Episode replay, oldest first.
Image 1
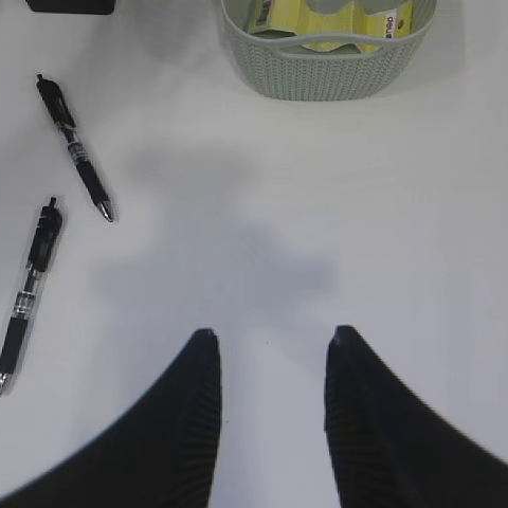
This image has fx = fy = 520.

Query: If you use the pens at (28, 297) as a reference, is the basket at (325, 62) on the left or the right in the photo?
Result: right
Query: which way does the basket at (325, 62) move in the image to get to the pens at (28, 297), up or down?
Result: down
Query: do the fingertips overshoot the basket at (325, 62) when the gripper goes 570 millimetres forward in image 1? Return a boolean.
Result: true
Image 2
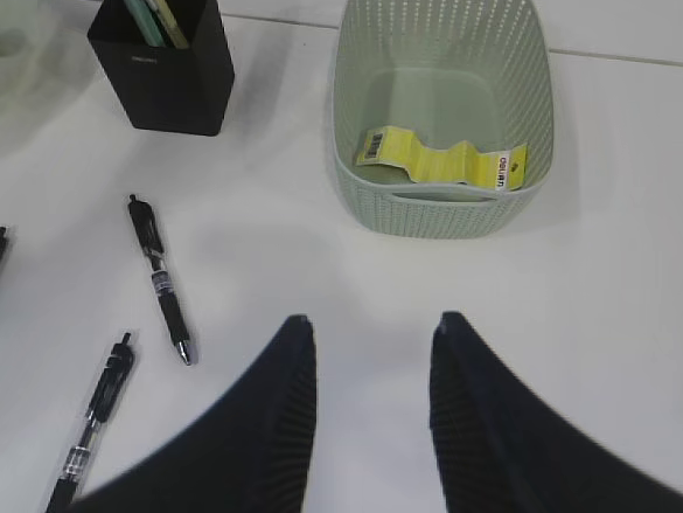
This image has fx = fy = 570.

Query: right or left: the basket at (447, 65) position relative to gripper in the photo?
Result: right
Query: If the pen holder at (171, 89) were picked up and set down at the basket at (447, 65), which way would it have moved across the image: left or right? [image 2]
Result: right
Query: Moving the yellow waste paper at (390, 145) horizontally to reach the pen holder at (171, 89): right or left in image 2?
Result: left
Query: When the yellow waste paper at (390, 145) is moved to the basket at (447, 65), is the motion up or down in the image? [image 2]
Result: up
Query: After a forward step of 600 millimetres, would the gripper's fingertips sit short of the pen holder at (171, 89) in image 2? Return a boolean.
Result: false
